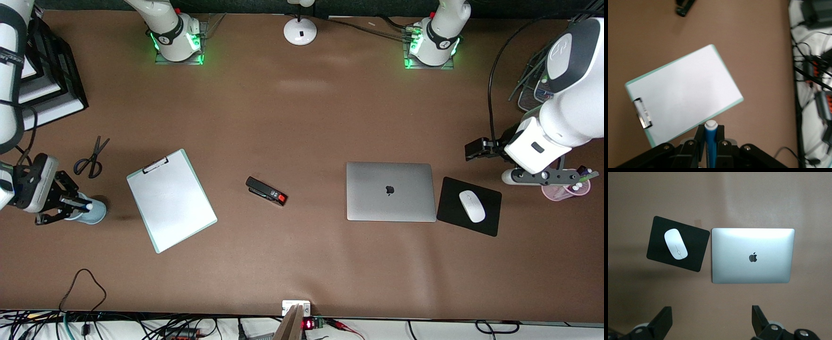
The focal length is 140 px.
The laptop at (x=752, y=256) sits 50.7 centimeters from the camera.
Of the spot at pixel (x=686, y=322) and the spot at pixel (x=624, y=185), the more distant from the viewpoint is the spot at pixel (x=686, y=322).
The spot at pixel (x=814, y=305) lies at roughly 56.2 centimeters from the camera.
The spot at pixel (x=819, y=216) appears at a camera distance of 49.1 centimeters.
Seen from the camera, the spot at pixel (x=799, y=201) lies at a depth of 47.9 centimeters.
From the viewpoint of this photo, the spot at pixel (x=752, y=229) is 48.9 centimeters away.
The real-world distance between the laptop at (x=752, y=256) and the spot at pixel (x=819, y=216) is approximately 28.1 centimeters.
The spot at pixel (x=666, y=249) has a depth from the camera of 50.1 centimeters.
